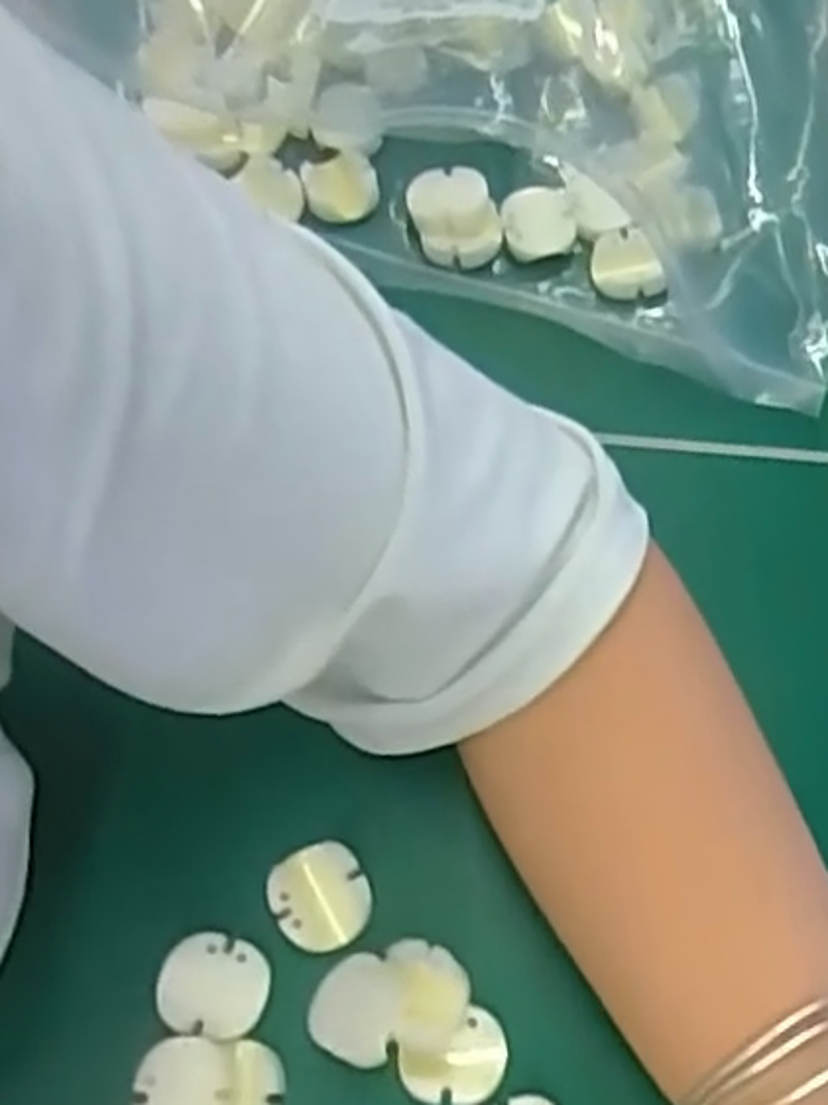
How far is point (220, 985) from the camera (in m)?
0.320
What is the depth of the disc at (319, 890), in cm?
33.4
